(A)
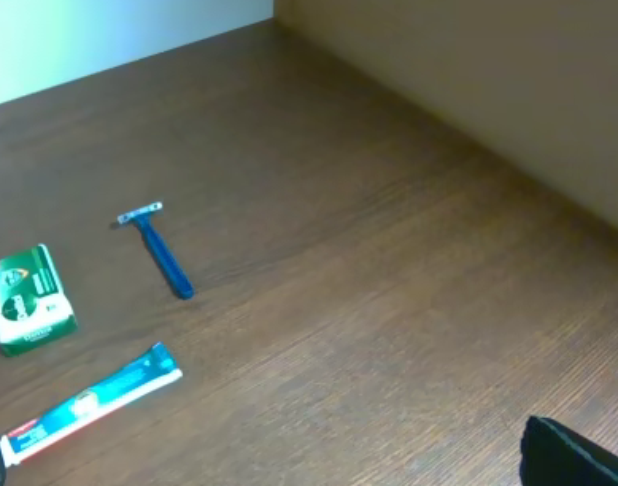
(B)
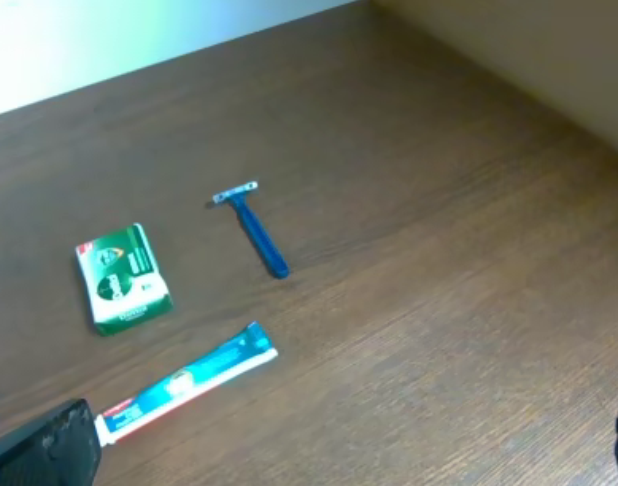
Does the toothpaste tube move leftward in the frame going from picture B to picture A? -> Yes
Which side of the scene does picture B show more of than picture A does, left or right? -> Left
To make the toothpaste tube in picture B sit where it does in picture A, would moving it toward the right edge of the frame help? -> No
